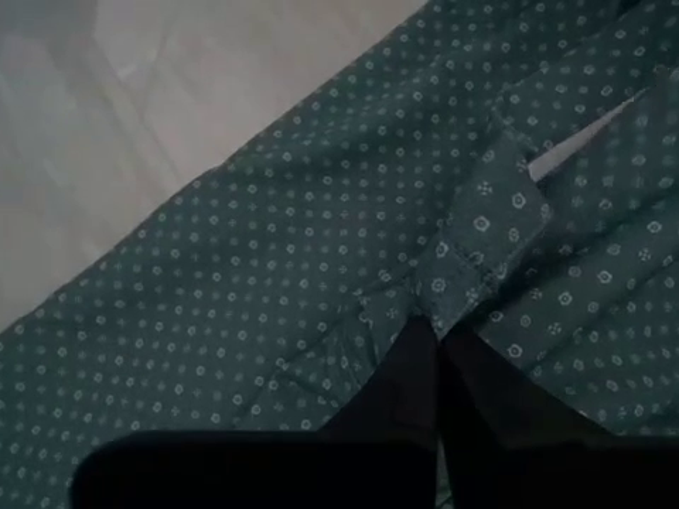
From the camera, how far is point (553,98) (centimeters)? Approximately 17.0 cm.
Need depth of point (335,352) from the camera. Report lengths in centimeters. Estimated at 17.0 cm.
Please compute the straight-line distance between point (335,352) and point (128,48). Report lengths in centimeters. I get 19.5 cm.
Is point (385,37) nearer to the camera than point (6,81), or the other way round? It's point (385,37).
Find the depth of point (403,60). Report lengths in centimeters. Approximately 19.6 cm.
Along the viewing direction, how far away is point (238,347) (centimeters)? Roughly 17.9 cm from the viewpoint.
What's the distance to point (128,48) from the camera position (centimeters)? Roughly 24.8 cm.
